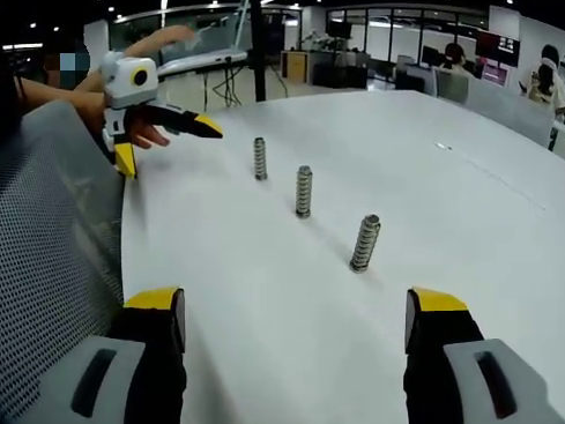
How far is the surface at (238, 332) located from the surface at (302, 303)? Answer in centimetres.
=> Approx. 5.4 cm
How much further from the lens than the surface at (181, 235) is the surface at (363, 151)? Answer in centimetres.
=> Approx. 15.3 cm
Need depth of the surface at (88, 109) from the camera. Answer in centimetres.
=> Approx. 26.8 cm
Report the depth value at the surface at (274, 354). Answer in centimetres.
=> Approx. 14.9 cm
Estimate the distance that separates the surface at (436, 59) and the surface at (88, 109). Answer in centimetres.
=> Approx. 508.3 cm
From this vantage point, how far off is the surface at (302, 303)? Answer in centimetres.
=> Approx. 18.3 cm
Would you say the surface at (436, 59) or the surface at (238, 332) is farther from the camera?
=> The surface at (436, 59)
